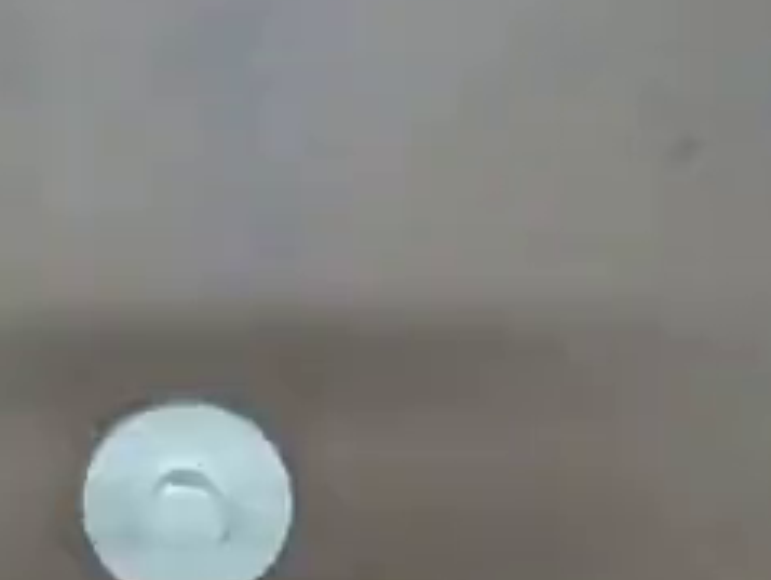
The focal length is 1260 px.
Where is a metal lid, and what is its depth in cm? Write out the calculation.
Position in the image: (189, 507)
Edge pixels: (82, 503), (296, 503)
Size in the image = 296 − 82 = 214 px
Actual size ≈ 6.1 cm
Distance = focal length × actual size ÷ size in the image = 1260 × 6.1 ÷ 214 = 35.9 cm
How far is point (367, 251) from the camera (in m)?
0.351
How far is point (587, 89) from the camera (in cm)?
34.3
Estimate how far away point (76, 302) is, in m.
0.352
